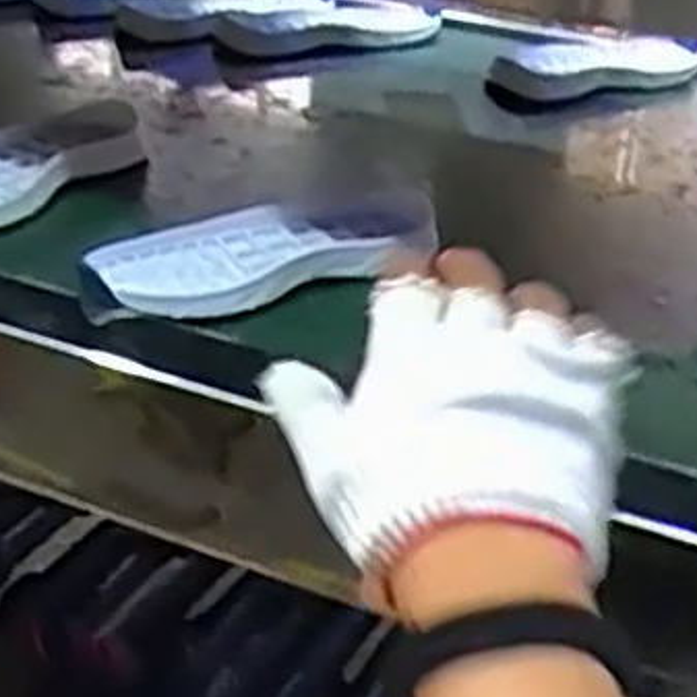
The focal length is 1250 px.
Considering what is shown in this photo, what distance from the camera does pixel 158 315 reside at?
613mm

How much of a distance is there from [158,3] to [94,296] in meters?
0.557

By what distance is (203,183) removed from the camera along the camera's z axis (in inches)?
29.87

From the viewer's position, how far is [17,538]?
94.1cm

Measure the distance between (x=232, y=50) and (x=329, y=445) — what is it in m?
0.667

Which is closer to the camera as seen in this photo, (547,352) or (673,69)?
(547,352)

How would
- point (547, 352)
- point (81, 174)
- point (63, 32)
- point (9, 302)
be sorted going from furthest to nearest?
point (63, 32), point (81, 174), point (9, 302), point (547, 352)

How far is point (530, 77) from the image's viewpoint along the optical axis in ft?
3.136

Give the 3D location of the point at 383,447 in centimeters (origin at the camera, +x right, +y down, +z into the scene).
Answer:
(1.3, 3.5, 44.4)

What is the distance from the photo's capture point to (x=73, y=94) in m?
0.943

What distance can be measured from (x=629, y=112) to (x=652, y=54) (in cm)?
7.0

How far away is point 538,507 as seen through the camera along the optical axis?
412mm

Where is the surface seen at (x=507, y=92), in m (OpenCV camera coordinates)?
(0.123, -0.197, 0.968)

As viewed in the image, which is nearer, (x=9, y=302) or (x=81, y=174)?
(x=9, y=302)

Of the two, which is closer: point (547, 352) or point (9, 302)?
point (547, 352)

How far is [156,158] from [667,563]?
427 mm

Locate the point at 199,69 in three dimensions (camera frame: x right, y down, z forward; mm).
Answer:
(-125, -234, 1062)

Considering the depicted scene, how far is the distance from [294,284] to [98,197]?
0.568ft

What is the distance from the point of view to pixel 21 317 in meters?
0.581

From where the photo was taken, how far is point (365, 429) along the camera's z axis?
18.09 inches

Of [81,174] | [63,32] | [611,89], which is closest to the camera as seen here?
[81,174]

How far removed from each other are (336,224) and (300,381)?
0.637ft

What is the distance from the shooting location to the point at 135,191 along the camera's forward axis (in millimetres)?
770
